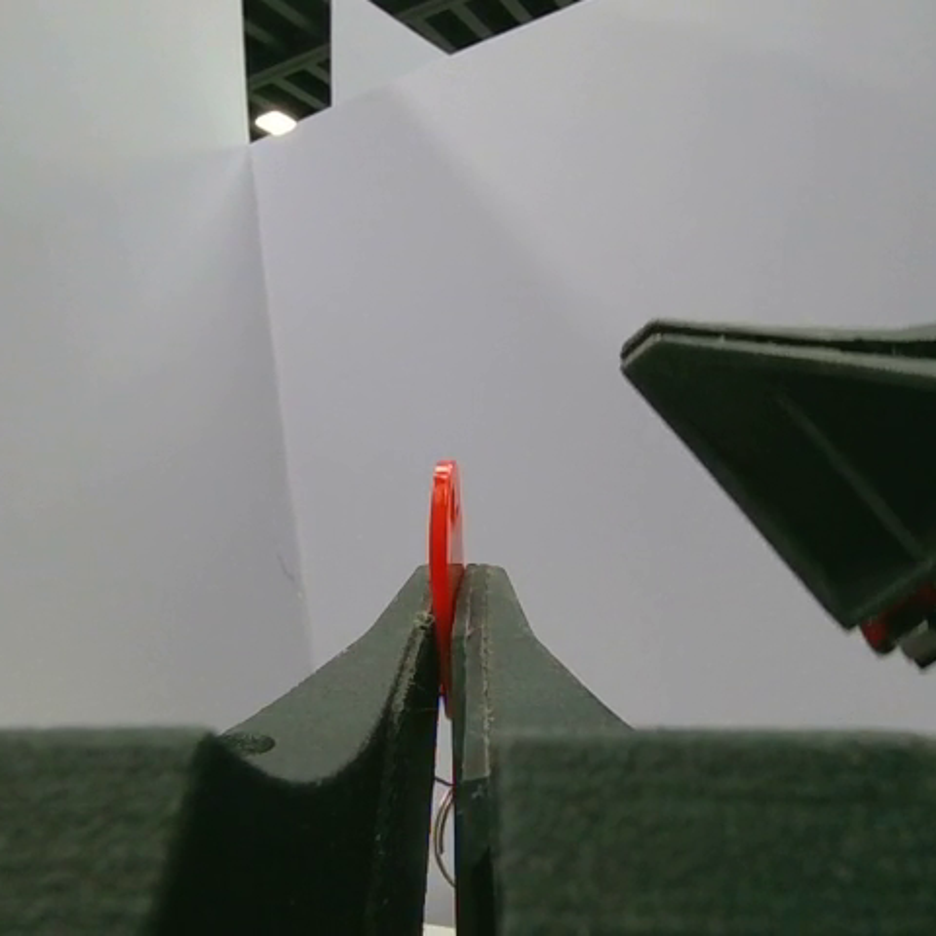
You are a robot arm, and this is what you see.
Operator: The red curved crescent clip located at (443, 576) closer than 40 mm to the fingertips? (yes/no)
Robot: Yes.
